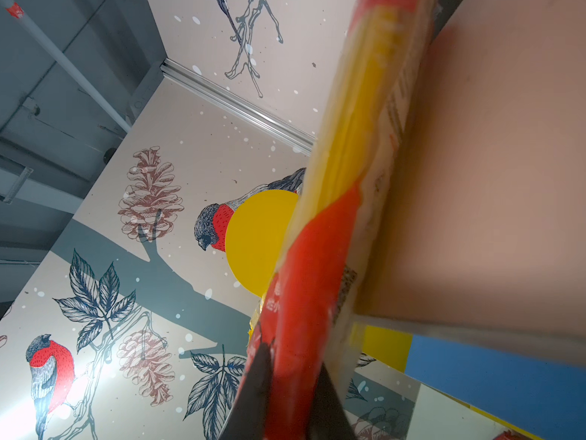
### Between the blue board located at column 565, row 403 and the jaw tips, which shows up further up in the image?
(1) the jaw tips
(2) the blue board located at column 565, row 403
(1)

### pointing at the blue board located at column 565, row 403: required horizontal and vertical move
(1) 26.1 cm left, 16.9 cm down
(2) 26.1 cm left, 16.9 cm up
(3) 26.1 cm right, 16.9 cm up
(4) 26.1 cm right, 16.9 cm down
(4)

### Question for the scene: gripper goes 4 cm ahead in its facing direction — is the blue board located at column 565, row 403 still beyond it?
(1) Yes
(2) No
(1)

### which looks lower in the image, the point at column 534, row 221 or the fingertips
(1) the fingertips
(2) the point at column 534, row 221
(1)

